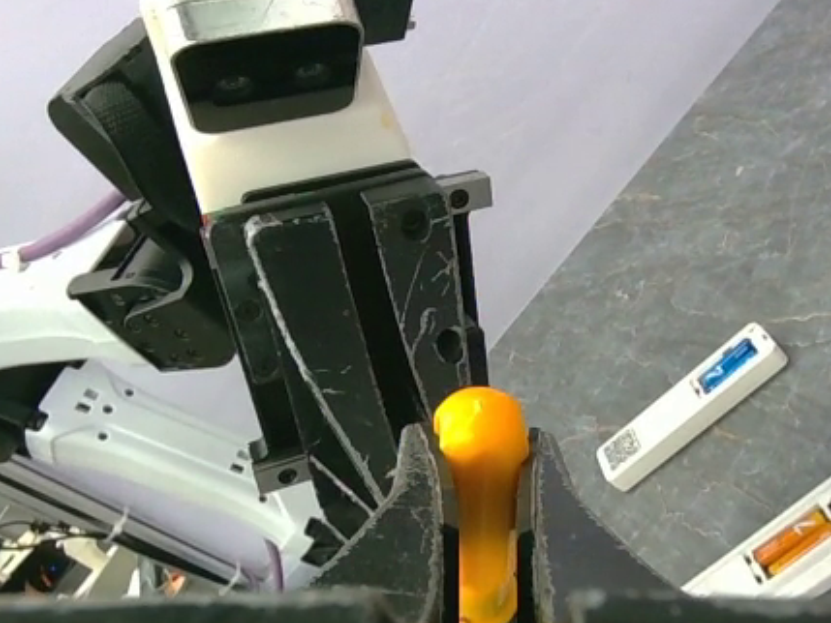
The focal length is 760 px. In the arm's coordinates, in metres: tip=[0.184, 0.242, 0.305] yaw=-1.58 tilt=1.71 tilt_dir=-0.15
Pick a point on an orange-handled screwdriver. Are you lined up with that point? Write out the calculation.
Orange-handled screwdriver: at (477, 422)
Spot straight below the gripper: below the image
Error right in the image ~ 0.009 m
Error up in the image ~ -0.009 m (measured parallel to the ground, though from here the point appears above the landing spot)
Image right, in the arm's axes = (cos(yaw), sin(yaw)) = (cos(-1.58), sin(-1.58)) = (-0.009, -1.000)
Image up, in the arm's axes = (-sin(yaw), cos(yaw)) = (1.000, -0.009)
Move = error right * image right + error up * image up = 0.009 * (-0.009, -1.000) + (-0.009) * (1.000, -0.009) = (-0.009, -0.009) m
Target = tip + move = (0.184, 0.242) + (-0.009, -0.009) = (0.175, 0.233) m
Distance to move = sqrt((-0.009)**2 + (-0.009)**2) = 0.013 m
Lined up (within 0.02 m)? 0.013 < 0.02, so yes
